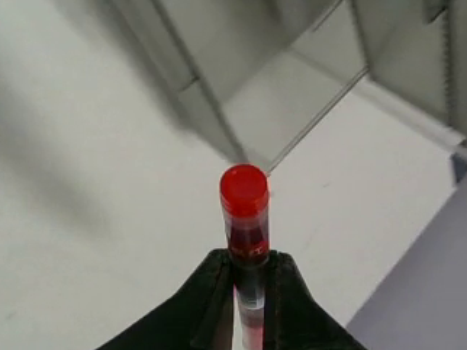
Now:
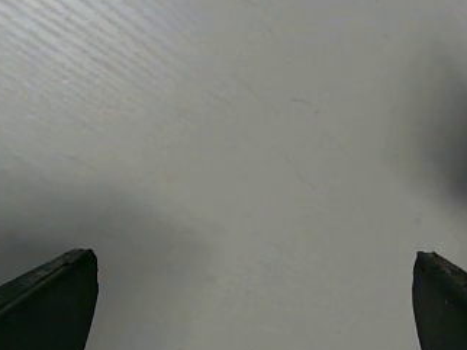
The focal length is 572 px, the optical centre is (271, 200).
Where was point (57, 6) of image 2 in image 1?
out of view
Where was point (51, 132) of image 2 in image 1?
out of view
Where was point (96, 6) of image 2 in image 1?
out of view
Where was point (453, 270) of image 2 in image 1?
on the gripper
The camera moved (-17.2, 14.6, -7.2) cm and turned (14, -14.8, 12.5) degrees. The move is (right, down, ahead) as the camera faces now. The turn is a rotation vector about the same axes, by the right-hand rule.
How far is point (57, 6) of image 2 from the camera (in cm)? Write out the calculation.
Match in image 1: out of view, so can't triangulate
Estimated depth ≈ 17.0 cm
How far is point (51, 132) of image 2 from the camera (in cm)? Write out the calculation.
Match in image 1: out of view, so can't triangulate
Estimated depth ≈ 17.9 cm
